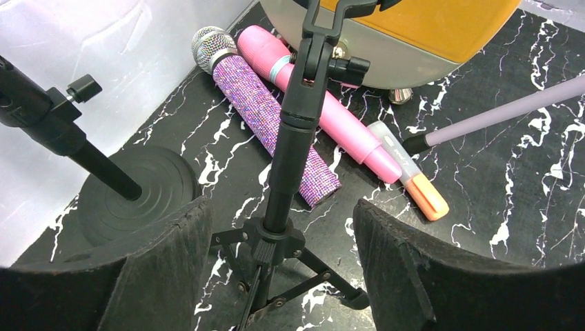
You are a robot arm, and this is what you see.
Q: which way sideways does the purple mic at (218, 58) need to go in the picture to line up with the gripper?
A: right
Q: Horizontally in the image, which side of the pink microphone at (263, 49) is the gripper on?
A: right
